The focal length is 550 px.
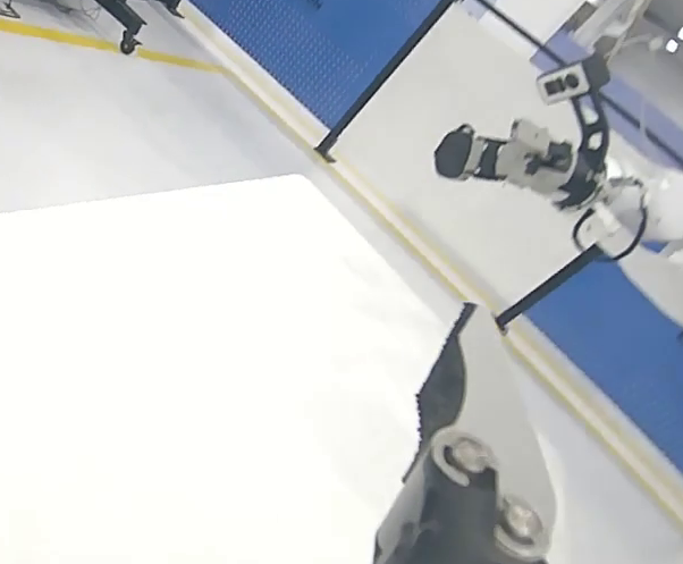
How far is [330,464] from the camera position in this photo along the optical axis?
47.9 cm

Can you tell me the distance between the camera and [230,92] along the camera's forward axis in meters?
3.21

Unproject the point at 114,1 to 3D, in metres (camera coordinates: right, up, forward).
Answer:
(-1.061, 1.375, 2.434)

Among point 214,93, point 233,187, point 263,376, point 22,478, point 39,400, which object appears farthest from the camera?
point 214,93

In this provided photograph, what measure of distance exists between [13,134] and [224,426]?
58.35 inches

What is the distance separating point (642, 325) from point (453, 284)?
0.92 m

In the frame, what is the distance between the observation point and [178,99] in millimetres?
2572

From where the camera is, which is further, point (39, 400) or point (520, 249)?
point (520, 249)

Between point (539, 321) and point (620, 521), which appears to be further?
point (539, 321)

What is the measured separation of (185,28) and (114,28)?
959 mm

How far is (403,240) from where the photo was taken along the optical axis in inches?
135.53

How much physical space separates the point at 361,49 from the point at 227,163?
1382 millimetres

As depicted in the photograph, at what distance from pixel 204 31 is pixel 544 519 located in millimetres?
4102

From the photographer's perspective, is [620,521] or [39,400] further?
[620,521]

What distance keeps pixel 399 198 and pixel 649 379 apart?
5.265 feet

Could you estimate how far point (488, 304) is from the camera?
11.531 feet

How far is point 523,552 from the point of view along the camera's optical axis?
0.09 meters

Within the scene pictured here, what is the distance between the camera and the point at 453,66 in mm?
3256

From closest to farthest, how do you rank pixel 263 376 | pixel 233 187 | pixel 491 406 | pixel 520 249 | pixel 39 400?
pixel 491 406 < pixel 39 400 < pixel 263 376 < pixel 233 187 < pixel 520 249

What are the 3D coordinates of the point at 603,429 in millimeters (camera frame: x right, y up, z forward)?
(1391, -805, 3435)

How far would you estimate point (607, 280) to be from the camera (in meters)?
3.27

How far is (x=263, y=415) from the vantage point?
1.486 ft

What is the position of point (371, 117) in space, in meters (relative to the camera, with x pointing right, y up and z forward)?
(0.176, 0.989, 3.455)
